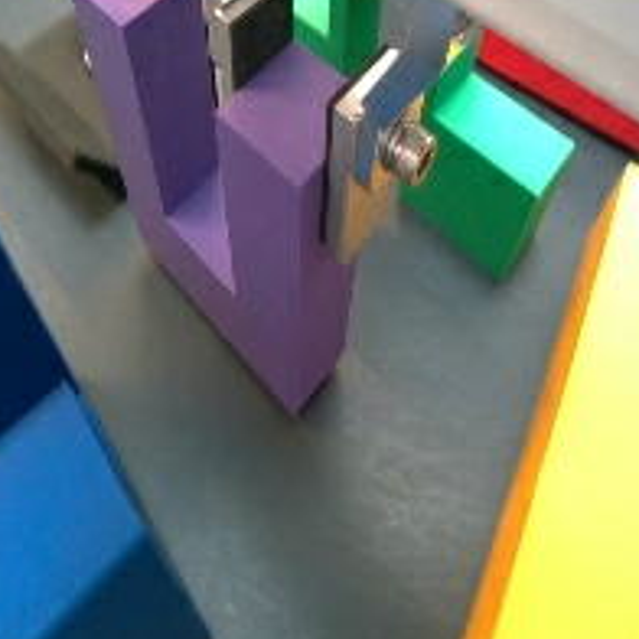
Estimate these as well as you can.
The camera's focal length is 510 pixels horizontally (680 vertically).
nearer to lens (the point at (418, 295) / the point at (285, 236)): the point at (285, 236)
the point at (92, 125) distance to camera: 26.5 cm
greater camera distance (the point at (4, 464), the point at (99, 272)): the point at (99, 272)
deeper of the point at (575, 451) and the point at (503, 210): the point at (503, 210)
